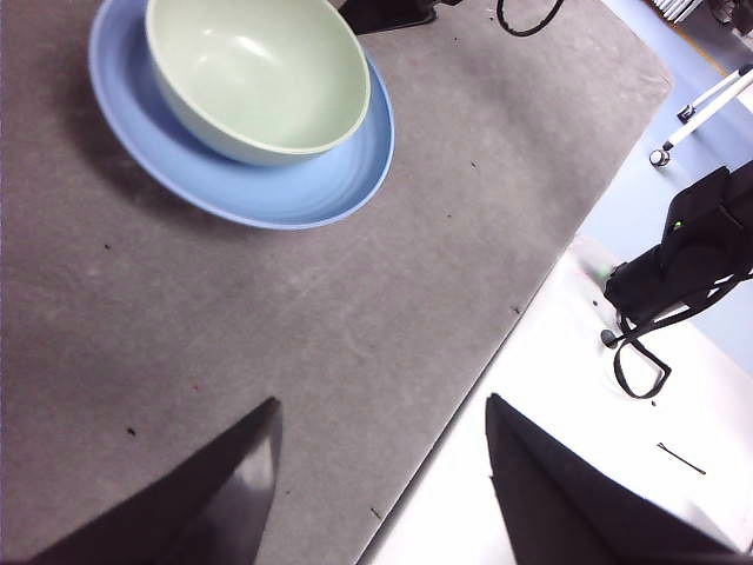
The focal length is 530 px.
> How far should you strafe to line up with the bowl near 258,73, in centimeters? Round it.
11 cm to the left
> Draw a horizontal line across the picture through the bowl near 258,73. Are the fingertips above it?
no
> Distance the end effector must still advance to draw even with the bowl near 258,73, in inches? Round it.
approximately 15 in
